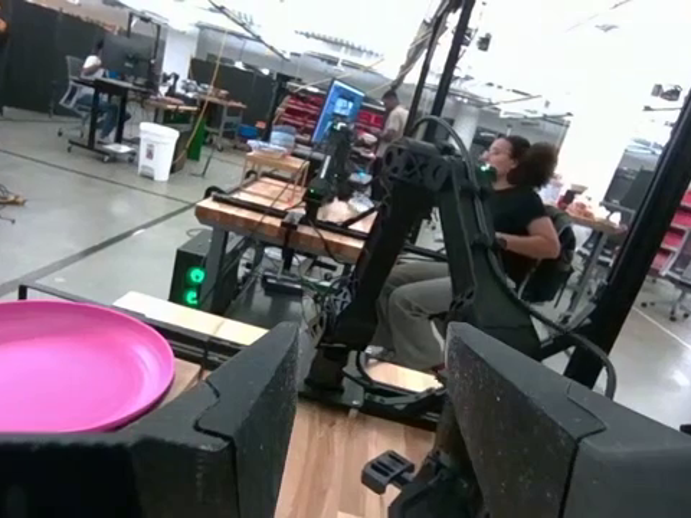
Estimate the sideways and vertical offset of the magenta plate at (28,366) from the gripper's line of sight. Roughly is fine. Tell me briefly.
I'd say 26 cm left and 15 cm down.
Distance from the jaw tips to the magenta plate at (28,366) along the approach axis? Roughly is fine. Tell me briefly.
22 cm along the approach axis.
